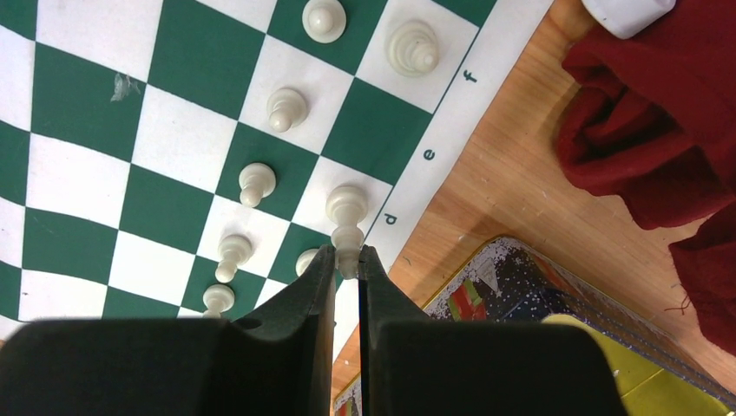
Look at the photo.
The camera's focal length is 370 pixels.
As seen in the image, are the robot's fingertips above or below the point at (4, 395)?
The robot's fingertips appear above the point at (4, 395) in the image.
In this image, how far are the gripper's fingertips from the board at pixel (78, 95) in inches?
About 4.9 in from the board at pixel (78, 95).
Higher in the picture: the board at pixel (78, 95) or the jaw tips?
The board at pixel (78, 95) is higher in the picture.
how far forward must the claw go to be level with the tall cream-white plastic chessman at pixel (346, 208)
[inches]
1.1 in along the approach axis.
